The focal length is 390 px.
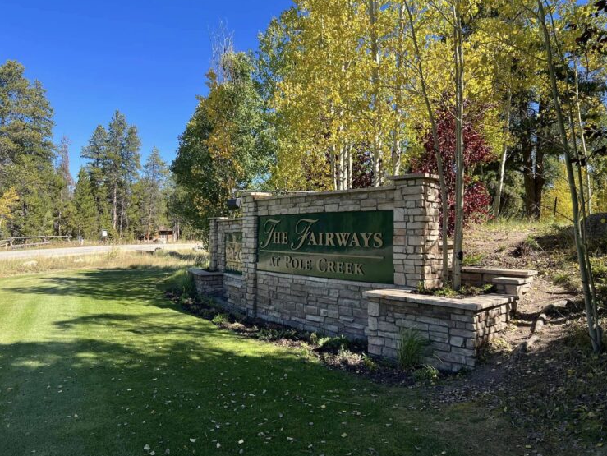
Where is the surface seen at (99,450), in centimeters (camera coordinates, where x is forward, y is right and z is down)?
(323, -169, 185)

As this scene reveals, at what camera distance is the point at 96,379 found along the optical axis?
16.4 ft

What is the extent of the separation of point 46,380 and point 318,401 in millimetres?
3561

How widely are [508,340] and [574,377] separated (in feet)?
4.55

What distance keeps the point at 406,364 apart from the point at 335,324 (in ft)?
6.57

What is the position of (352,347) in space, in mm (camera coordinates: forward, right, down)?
(6181, 780, 1899)

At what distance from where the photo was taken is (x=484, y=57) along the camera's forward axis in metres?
5.15

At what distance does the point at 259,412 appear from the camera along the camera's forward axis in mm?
3935

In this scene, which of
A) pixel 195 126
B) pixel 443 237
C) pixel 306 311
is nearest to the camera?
pixel 443 237

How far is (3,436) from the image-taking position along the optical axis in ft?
11.5

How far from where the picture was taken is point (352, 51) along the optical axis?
8.73m

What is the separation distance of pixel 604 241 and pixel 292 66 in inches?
395

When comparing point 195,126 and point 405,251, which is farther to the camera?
point 195,126

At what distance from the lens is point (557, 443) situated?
287 centimetres

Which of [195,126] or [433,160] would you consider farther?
[195,126]

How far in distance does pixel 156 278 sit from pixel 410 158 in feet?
38.9

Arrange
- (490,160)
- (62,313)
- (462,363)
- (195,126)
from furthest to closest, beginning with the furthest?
(195,126) > (490,160) > (62,313) > (462,363)

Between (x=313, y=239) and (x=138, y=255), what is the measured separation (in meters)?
19.2

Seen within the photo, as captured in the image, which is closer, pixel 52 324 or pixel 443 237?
pixel 443 237

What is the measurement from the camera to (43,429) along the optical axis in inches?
143

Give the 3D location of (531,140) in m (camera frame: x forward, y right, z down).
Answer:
(15.04, 8.77, -3.39)

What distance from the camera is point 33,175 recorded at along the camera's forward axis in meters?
38.0

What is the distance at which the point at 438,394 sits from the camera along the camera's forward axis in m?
4.16
